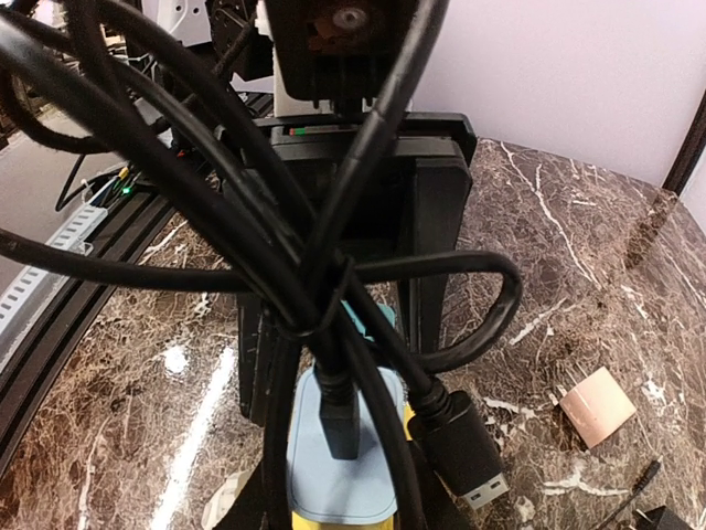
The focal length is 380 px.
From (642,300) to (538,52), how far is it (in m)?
0.383

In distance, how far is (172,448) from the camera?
19.6cm

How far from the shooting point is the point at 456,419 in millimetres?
68

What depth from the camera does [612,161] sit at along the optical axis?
0.524 meters

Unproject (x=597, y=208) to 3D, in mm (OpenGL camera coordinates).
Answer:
(324, 74, -403)

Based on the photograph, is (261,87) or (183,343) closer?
(183,343)

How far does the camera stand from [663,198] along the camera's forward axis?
1.479ft

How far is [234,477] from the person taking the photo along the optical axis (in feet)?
0.617

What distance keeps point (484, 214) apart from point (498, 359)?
0.575ft

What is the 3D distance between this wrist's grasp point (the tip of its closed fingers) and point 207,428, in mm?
149

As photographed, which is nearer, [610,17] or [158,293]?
[158,293]

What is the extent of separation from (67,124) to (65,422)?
23.02 inches

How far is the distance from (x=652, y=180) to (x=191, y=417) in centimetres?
77.6

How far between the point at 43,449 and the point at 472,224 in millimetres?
412

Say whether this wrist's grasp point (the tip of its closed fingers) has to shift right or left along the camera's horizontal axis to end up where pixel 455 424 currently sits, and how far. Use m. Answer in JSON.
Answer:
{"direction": "right", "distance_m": 0.022}

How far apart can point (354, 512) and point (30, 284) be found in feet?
1.192

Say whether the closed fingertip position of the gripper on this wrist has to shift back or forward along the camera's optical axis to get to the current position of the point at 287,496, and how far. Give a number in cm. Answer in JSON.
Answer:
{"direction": "back", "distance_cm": 2.3}

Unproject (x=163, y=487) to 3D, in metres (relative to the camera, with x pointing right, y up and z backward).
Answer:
(-0.104, -0.129, -0.178)

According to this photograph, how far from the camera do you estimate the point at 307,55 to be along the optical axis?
83mm

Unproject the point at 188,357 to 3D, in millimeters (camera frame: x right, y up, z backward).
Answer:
(-107, -63, -244)

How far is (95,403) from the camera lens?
209 mm

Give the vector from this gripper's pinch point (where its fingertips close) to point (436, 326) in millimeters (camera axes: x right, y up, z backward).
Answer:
(29, 33, -23)

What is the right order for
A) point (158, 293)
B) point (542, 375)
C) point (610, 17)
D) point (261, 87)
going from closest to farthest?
point (542, 375)
point (158, 293)
point (610, 17)
point (261, 87)

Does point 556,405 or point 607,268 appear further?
point 607,268

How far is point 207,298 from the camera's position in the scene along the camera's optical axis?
0.281 m

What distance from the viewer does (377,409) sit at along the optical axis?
61mm

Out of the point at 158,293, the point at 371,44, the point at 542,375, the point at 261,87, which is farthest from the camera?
the point at 261,87
